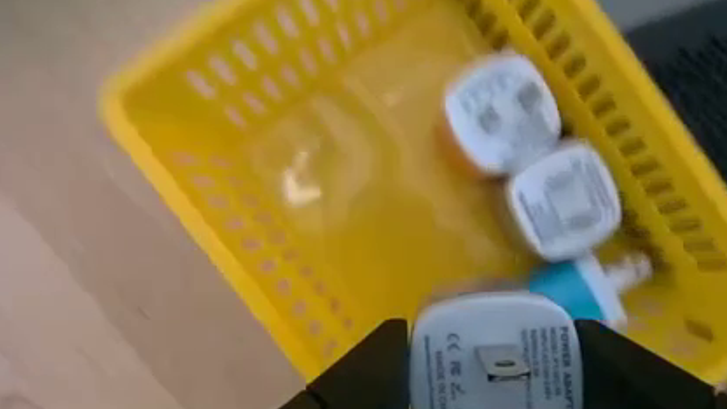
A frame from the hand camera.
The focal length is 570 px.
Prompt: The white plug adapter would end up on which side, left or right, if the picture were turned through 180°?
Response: left

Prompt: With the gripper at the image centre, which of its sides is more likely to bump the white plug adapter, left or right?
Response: right

